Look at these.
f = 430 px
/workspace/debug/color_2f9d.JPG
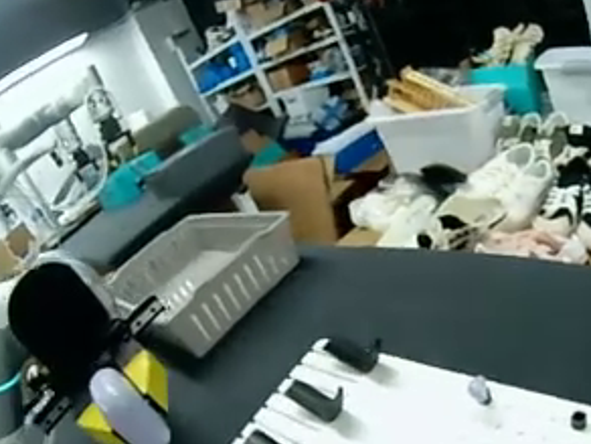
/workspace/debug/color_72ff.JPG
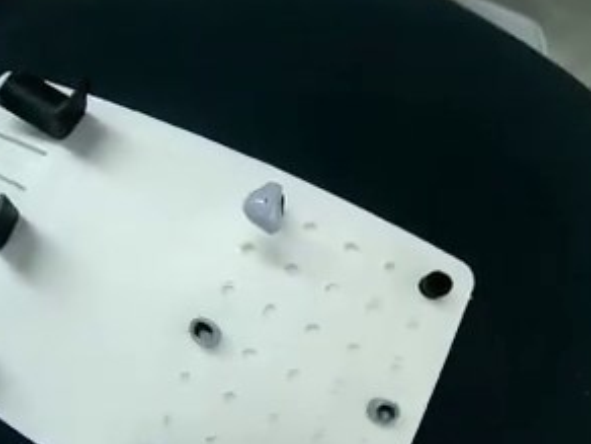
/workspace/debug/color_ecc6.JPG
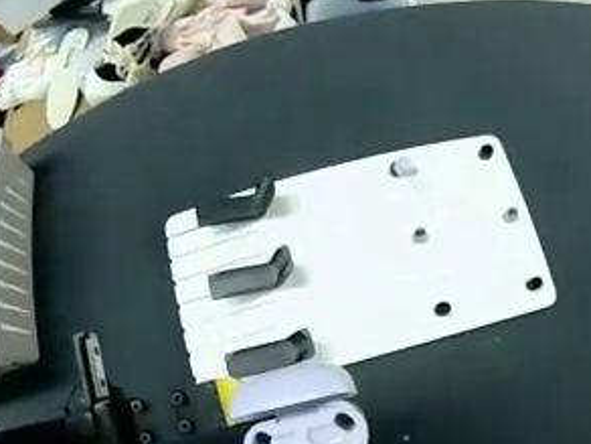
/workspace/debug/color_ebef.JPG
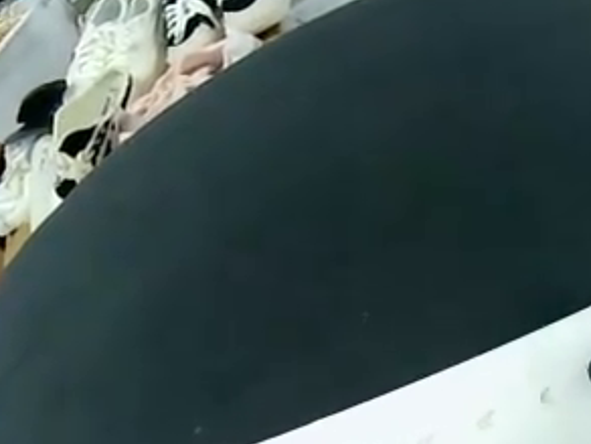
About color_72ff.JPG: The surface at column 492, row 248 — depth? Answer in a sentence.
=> The estimated depth of the surface at column 492, row 248 from the camera is 0.20 metres.
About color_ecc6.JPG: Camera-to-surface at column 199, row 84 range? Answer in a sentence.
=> Judging by eye, the surface at column 199, row 84 is 0.43 metres from the camera.
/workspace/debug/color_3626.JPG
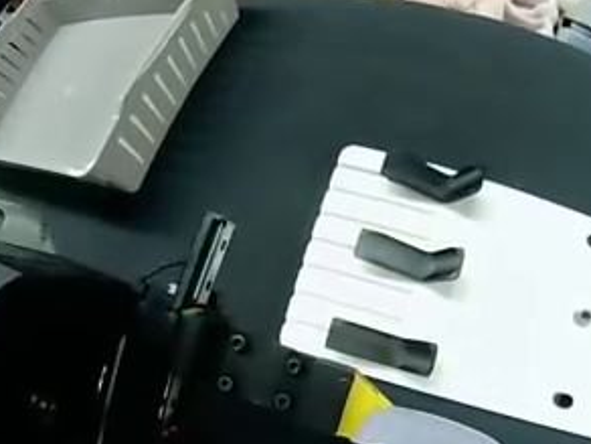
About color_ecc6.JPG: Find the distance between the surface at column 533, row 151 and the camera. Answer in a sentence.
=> The camera's distance to the surface at column 533, row 151 comes out to 0.35 metres.
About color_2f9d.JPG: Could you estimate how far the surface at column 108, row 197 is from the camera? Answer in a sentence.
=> The camera is separated from the surface at column 108, row 197 by 2.21 metres.
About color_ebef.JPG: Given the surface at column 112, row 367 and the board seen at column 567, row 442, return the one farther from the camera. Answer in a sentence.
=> Measured from the camera, the farther of the surface at column 112, row 367 and the board seen at column 567, row 442 is the surface at column 112, row 367.
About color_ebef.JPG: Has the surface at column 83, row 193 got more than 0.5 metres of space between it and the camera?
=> No.
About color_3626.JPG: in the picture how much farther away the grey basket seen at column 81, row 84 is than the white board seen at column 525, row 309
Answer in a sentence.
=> Measured from the camera, the grey basket seen at column 81, row 84 sits behind the white board seen at column 525, row 309 by 0.19 metres.
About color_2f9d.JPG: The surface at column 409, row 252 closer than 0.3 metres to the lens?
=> No.
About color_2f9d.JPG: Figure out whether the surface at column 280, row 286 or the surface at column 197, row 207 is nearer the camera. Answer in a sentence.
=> Of the surface at column 280, row 286 and the surface at column 197, row 207, the one nearer the lens is the surface at column 280, row 286.
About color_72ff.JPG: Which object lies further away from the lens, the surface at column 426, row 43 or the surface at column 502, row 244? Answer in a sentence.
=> Ranking the surface at column 426, row 43 and the surface at column 502, row 244 by depth, the farther comes out as the surface at column 426, row 43.
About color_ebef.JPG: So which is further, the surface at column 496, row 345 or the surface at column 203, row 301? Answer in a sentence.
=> Between the surface at column 496, row 345 and the surface at column 203, row 301, the greater distance from the camera belongs to the surface at column 203, row 301.
